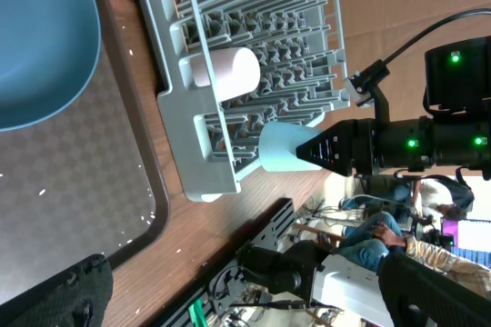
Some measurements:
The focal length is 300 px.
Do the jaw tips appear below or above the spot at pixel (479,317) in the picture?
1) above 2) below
1
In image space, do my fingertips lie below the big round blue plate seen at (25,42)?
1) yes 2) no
1
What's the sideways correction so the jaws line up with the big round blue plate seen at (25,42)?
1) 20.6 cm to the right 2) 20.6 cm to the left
2
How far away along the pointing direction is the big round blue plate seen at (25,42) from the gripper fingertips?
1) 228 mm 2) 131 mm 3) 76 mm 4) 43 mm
1
